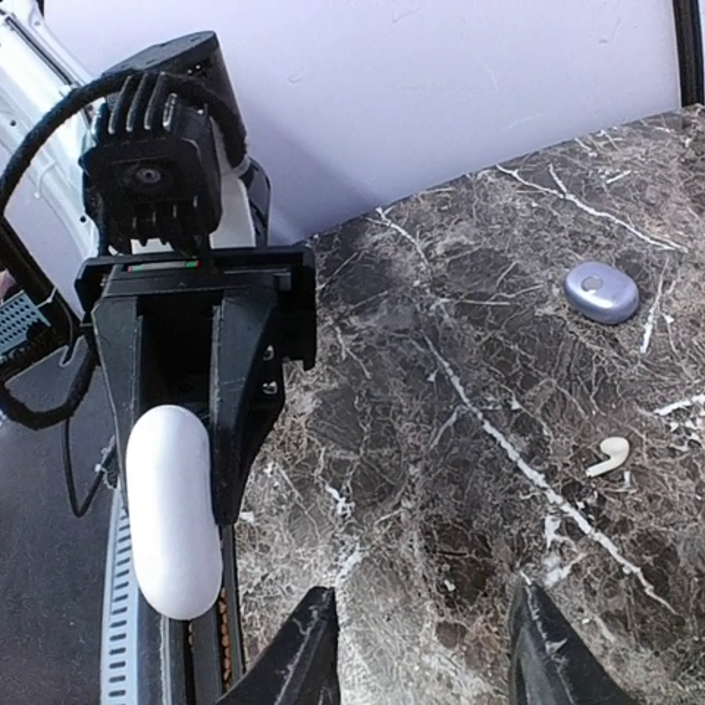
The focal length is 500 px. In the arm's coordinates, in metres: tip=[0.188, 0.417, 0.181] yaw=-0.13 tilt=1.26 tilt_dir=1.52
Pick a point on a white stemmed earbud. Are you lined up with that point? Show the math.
White stemmed earbud: at (614, 447)
Going straight down, the gripper lands at: (512, 698)
Offset right in the picture ≈ 0.077 m
Offset up in the picture ≈ 0.137 m
Picture right, in the arm's axes = (cos(yaw), sin(yaw)) = (cos(-0.13), sin(-0.13)) = (0.992, -0.130)
Picture up, in the arm's axes = (-sin(yaw), cos(yaw)) = (0.130, 0.992)
Move = offset right × picture right + offset up × picture up = 0.077 × (0.992, -0.130) + 0.137 × (0.130, 0.992) = (0.094, 0.126) m
New position = tip + move = (0.188, 0.417) + (0.094, 0.126) = (0.282, 0.543) m
Distance to move = √(0.094² + 0.126²) = 0.157 m
Lined up (within 0.02 m)? 0.157 ≥ 0.02, so no
